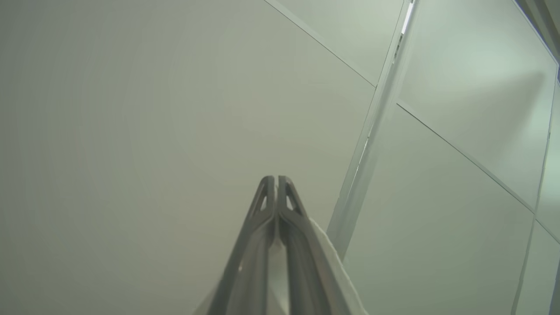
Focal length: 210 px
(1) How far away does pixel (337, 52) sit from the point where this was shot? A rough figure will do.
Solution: 47 centimeters
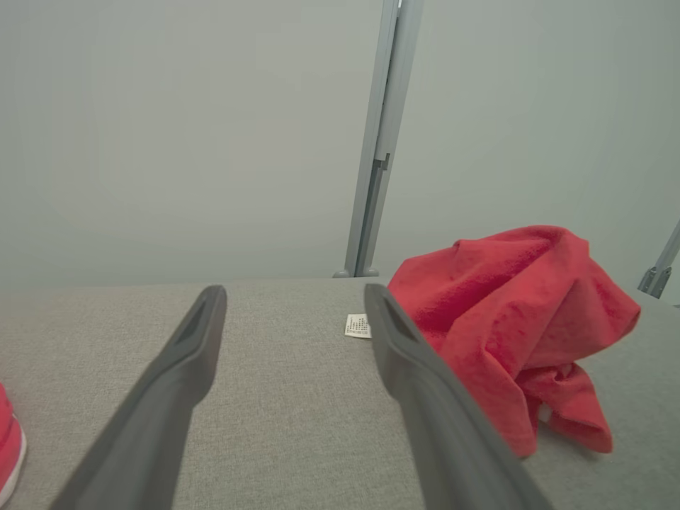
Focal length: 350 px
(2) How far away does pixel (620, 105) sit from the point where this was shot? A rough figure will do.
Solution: 85 centimeters
